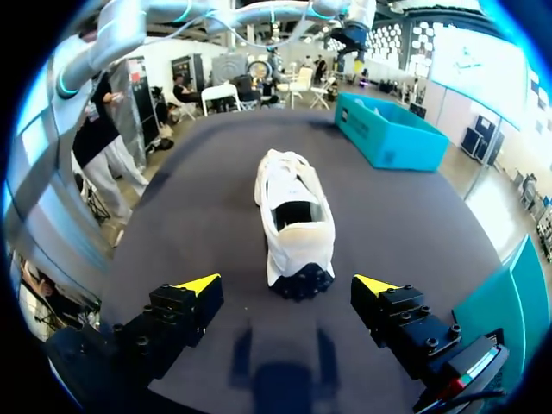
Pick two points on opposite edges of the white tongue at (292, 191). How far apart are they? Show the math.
Actual size: about 5.3 cm
Opposite edges: (267, 194), (307, 190)
Size in pixels = sqrt((307 - 267)^2 + (194 - 190)^2) = 40 px
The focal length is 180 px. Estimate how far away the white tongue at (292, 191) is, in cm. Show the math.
Distance from the camera = focal length * actual size / size in pixels = 180 * 5.3 / 40 = 23.9 cm
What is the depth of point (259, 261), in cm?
26.9
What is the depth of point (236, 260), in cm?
26.9
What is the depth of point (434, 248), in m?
0.279
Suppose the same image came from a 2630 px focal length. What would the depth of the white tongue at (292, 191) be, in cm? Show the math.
Distance from the camera = focal length * actual size / size in pixels = 2630 * 5.3 / 40 = 348.5 cm
